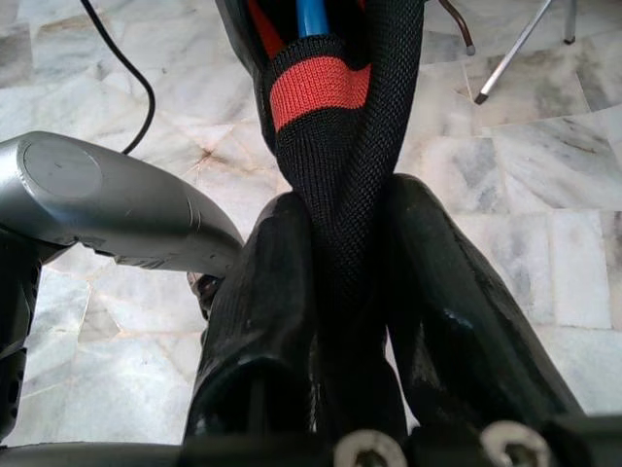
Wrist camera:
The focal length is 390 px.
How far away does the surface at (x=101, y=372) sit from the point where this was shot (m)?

0.863 m

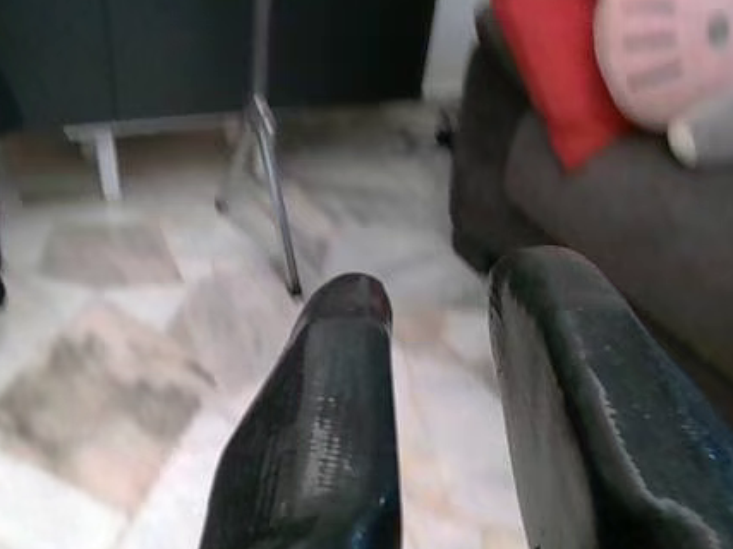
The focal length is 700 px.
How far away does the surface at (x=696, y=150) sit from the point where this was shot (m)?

1.041 m

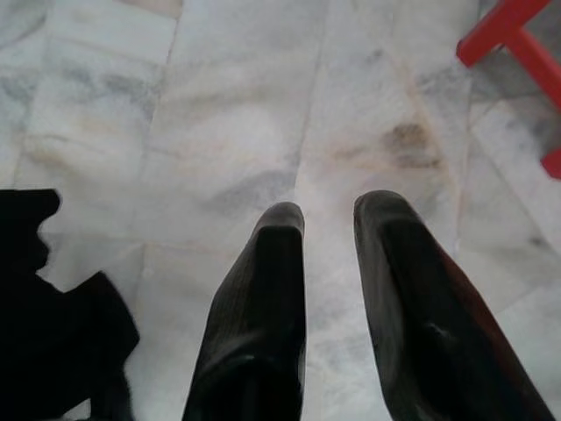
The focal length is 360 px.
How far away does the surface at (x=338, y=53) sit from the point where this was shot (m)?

0.737 m

